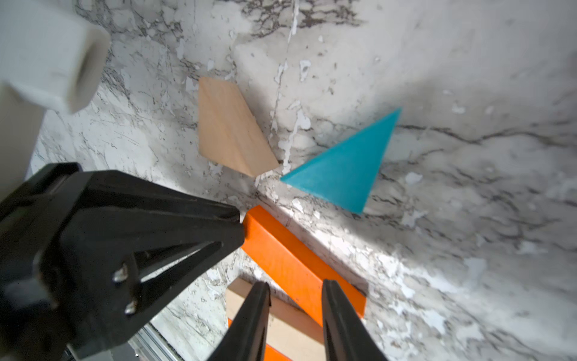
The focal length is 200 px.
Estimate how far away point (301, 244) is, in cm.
13.2
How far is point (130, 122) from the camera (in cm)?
19.7
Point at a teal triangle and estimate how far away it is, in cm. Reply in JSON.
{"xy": [337, 176], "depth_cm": 8.3}
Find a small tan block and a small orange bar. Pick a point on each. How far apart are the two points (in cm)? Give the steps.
Small tan block: pixel (231, 138), depth: about 10.6 cm
Small orange bar: pixel (285, 258), depth: about 12.5 cm
Gap in the image plane: about 7.1 cm
Depth gap = 12.5 - 10.6 = 1.9 cm
Distance = sqrt(gap in the image plane^2 + depth gap^2) = sqrt(7.1^2 + 1.9^2) = 7.3 cm
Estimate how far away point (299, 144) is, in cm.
11.9
